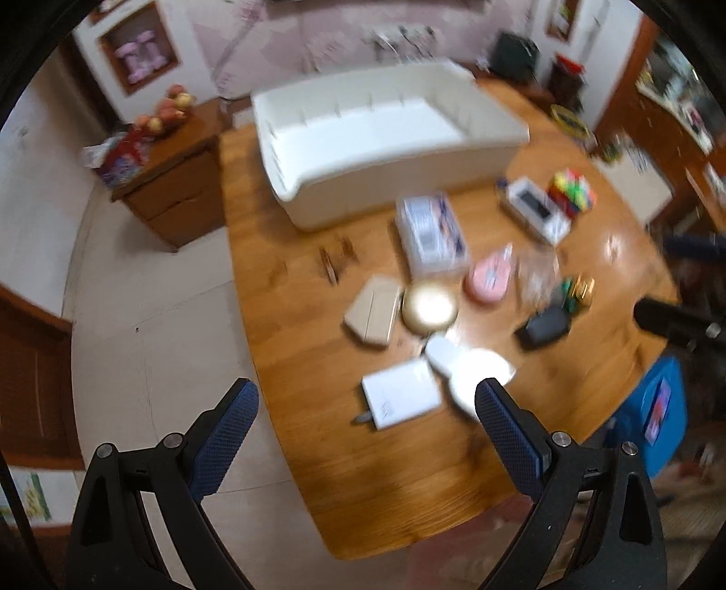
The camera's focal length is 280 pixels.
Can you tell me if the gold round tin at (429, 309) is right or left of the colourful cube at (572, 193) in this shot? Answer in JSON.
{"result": "left"}
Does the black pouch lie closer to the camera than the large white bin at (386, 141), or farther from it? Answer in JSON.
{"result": "closer"}
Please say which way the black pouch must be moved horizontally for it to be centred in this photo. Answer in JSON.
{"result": "left"}
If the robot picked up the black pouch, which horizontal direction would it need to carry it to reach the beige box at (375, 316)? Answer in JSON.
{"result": "left"}
